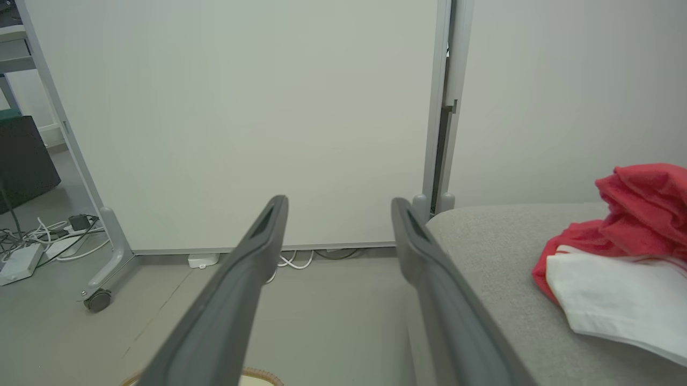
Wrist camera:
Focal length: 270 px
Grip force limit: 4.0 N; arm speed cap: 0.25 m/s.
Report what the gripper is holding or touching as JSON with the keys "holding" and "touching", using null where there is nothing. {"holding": null, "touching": null}
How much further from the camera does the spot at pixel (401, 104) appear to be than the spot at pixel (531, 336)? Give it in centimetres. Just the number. 41.3
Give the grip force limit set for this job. 4.0 N
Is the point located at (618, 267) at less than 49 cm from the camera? Yes.
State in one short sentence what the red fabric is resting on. The red fabric is resting on a grey padded surface.
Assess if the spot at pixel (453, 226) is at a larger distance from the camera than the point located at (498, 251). Yes.
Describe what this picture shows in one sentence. Two grey gripper fingers point into a room with white panels on a wheeled frame, cables on the floor to the left, and red and white cloth on a grey upholstered surface to the right.
